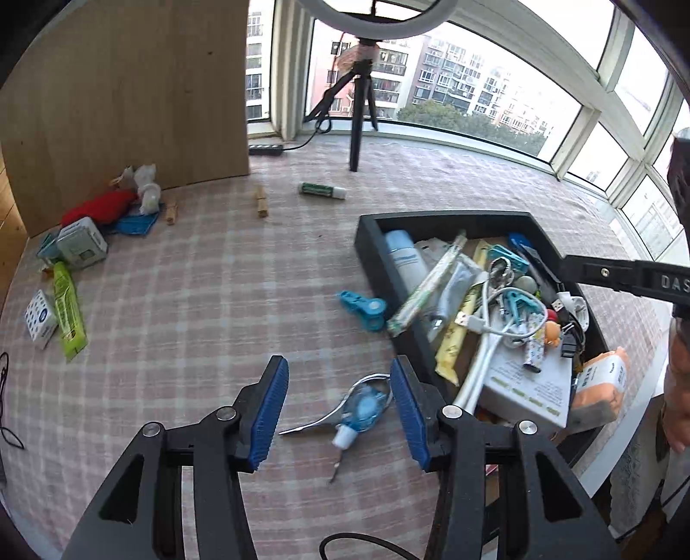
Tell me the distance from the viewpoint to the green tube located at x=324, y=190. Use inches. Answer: 13.6 inches or so.
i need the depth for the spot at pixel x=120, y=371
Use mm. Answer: Its depth is about 194 millimetres.
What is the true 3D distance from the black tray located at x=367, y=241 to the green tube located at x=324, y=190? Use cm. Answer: My estimate is 12.4 centimetres.
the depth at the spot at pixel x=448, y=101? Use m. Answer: Looks like 0.458 metres.
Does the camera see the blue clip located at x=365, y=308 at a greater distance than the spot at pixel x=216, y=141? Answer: No.
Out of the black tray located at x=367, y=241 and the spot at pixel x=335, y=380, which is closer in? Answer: The spot at pixel x=335, y=380.
